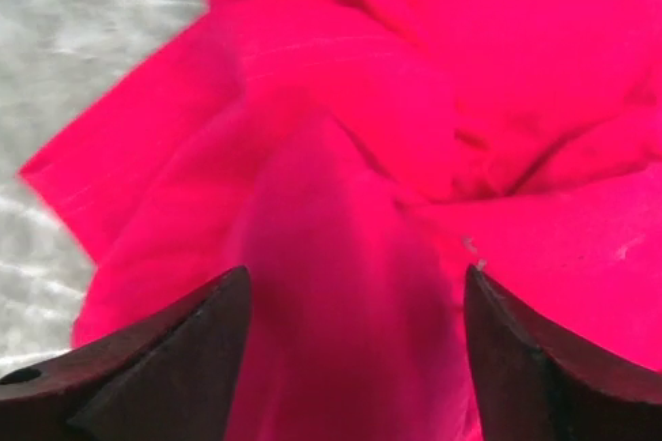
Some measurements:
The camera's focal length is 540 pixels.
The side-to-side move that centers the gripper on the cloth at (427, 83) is 1 inch right.
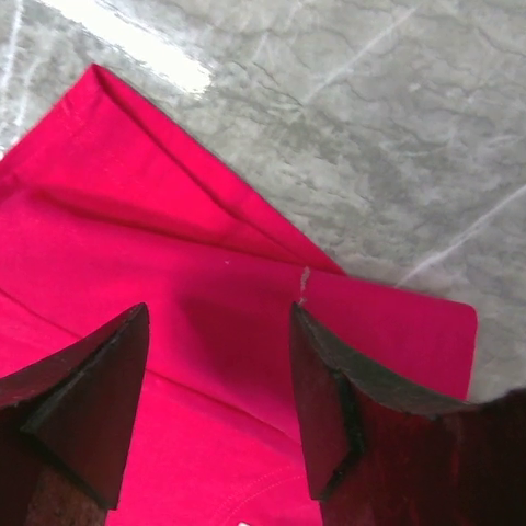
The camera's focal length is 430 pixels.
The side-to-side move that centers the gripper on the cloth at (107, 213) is 2 inches left.
